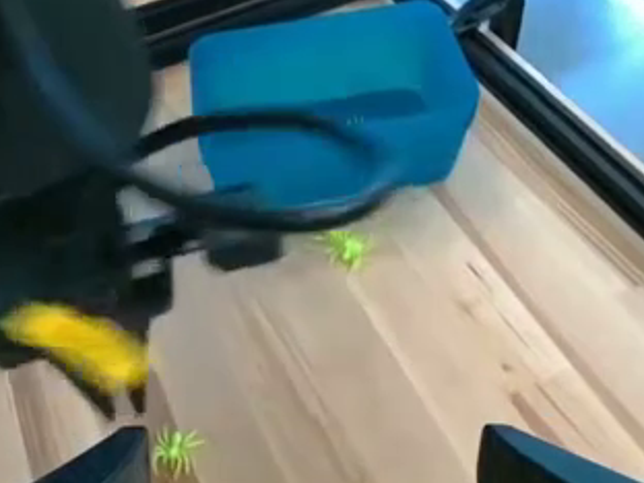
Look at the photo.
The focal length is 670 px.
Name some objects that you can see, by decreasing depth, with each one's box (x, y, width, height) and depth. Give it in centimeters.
blue plastic bin: [190, 2, 289, 204]; 52.3 cm
green toy spider: [320, 229, 52, 41]; 44.6 cm

